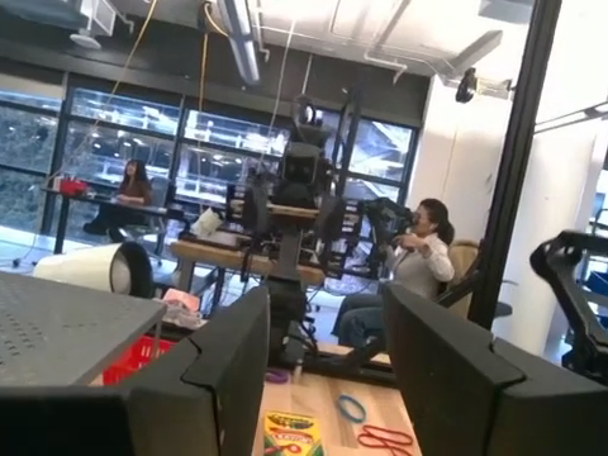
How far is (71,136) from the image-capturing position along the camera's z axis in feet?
13.40

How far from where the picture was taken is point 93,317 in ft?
1.17

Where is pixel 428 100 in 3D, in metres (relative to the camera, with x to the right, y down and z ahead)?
(1.273, -1.302, 4.228)

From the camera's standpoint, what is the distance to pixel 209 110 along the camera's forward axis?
4130 mm

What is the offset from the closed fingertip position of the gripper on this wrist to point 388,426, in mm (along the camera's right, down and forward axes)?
(115, 269, 486)

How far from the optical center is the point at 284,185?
1.770 feet

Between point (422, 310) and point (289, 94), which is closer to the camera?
point (422, 310)

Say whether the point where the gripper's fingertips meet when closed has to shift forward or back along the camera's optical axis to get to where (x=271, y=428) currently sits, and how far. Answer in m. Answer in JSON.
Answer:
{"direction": "forward", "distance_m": 0.395}

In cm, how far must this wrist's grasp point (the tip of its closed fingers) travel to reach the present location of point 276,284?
61.8

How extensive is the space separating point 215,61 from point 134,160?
128.7 cm

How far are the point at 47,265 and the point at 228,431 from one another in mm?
656

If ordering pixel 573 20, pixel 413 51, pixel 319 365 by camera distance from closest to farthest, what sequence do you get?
1. pixel 319 365
2. pixel 573 20
3. pixel 413 51

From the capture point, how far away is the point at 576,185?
3.52m

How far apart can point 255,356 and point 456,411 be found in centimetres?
3.8

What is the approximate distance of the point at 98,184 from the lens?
4049mm

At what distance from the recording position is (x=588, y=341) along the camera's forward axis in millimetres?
748

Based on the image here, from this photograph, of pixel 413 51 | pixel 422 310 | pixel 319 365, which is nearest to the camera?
pixel 422 310

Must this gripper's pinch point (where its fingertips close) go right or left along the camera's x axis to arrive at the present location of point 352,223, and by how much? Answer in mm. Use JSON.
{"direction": "right", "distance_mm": 58}

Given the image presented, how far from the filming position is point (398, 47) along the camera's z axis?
159.18 inches

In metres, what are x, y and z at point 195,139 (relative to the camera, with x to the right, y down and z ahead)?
(-1.089, -0.883, 4.096)

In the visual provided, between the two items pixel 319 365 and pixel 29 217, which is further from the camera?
pixel 29 217

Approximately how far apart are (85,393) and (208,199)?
13.676 feet

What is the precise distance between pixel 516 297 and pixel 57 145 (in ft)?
15.19

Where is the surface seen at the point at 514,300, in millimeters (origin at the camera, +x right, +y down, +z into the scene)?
(1866, 645, 3654)

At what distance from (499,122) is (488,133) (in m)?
0.16

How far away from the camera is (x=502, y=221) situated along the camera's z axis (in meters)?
0.73
